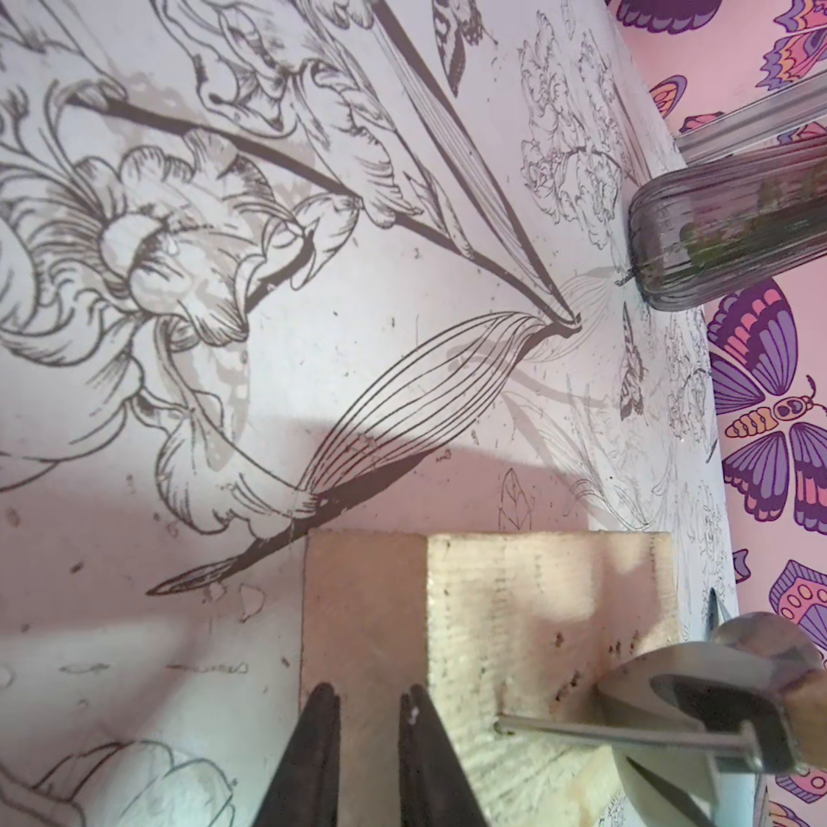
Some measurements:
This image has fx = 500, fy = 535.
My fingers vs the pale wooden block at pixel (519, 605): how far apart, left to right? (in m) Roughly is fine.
0.04m right
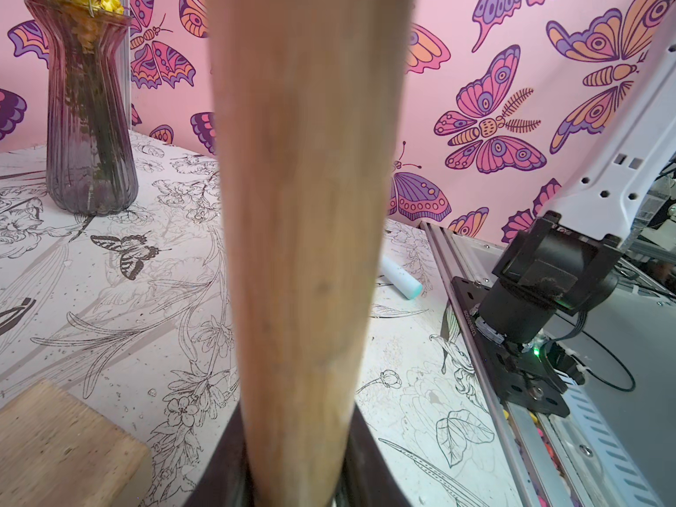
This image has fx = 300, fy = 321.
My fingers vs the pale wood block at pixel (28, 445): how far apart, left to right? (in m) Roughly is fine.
0.14m left
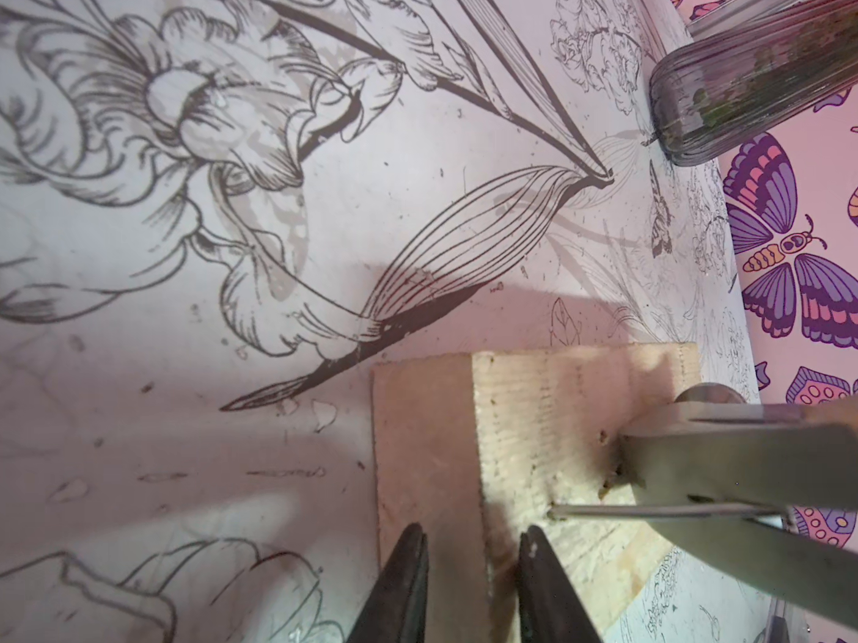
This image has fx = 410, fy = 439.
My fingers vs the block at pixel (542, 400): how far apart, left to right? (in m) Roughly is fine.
0.02m right
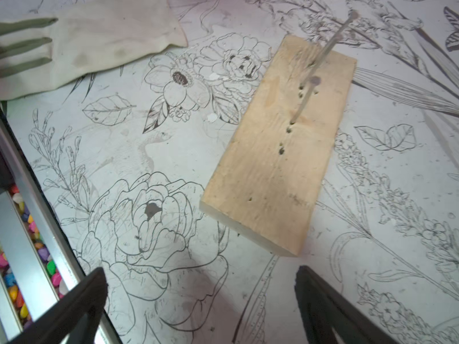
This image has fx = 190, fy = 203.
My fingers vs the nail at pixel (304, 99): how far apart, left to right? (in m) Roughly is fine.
0.10m right
